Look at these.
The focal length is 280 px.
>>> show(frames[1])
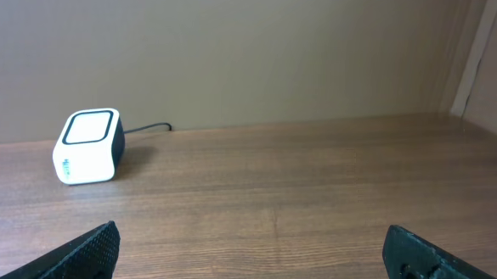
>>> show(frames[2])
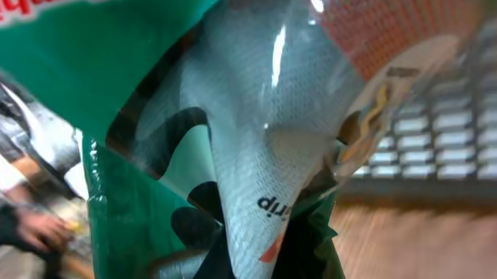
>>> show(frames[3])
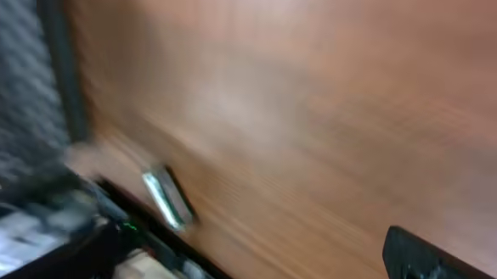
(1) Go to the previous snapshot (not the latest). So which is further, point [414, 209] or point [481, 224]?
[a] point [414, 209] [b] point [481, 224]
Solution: [a] point [414, 209]
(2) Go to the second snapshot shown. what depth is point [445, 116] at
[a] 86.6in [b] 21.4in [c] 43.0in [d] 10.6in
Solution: [d] 10.6in
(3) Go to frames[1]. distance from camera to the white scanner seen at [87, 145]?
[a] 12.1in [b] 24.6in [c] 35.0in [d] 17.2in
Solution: [d] 17.2in
